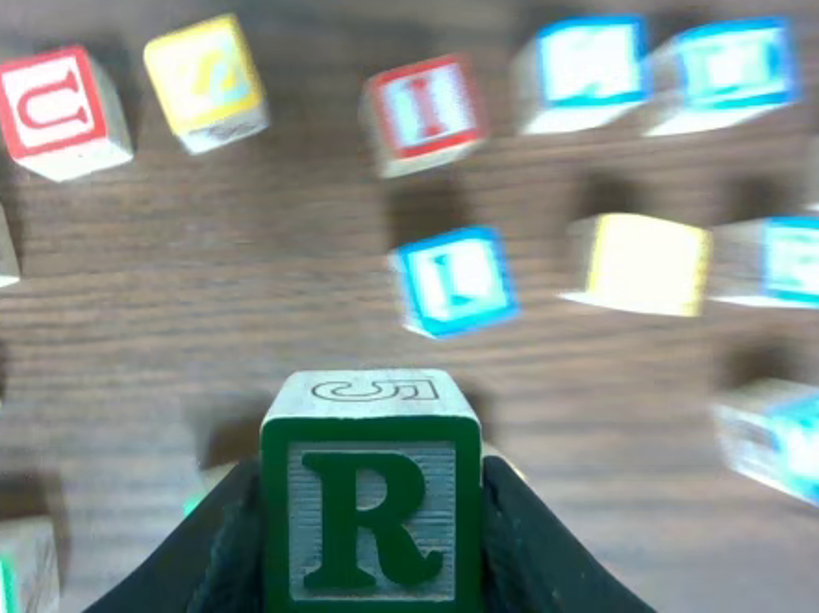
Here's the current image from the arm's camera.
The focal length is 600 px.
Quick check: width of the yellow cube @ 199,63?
1.2 in
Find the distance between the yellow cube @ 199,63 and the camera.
7.5 in
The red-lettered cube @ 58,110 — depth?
7.3 in
